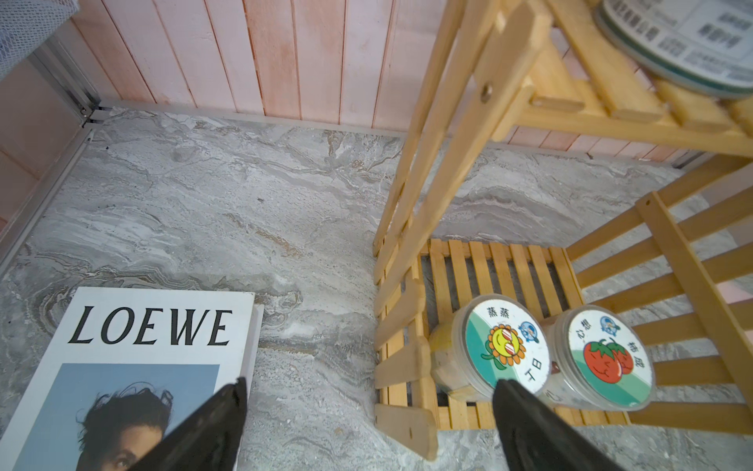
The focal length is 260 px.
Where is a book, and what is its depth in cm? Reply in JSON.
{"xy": [145, 350], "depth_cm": 24.3}
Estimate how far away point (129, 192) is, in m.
0.363
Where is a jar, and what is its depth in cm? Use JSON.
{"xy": [602, 370], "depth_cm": 22.1}
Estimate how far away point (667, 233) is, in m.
0.263
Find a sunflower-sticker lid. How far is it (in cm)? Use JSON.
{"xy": [506, 342], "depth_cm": 22.3}
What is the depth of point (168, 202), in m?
0.363
